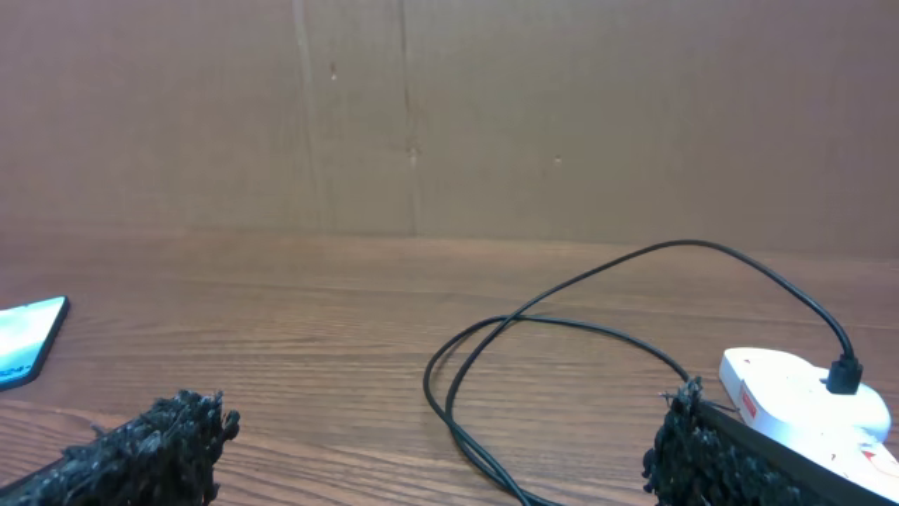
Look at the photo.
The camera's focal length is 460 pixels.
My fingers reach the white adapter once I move 22 cm right, 12 cm down and 12 cm forward.
